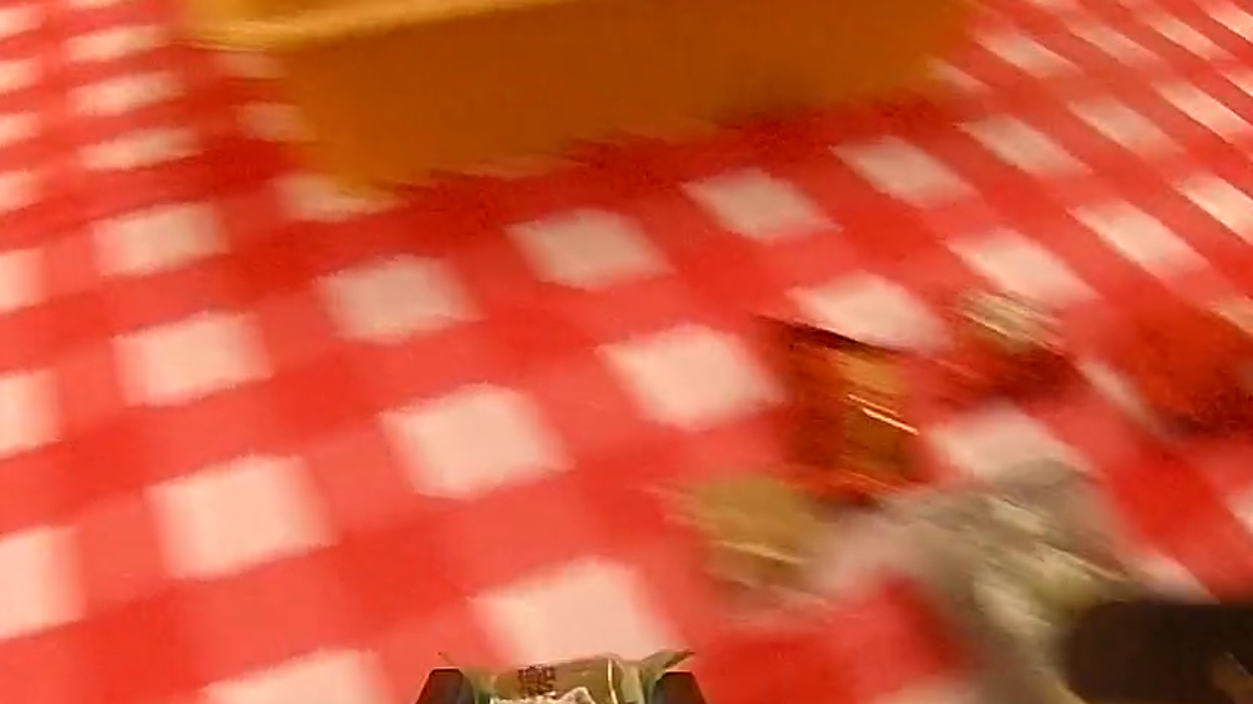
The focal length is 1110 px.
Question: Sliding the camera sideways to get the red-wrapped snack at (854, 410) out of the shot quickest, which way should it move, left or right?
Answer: left

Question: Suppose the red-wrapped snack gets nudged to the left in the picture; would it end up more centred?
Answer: yes

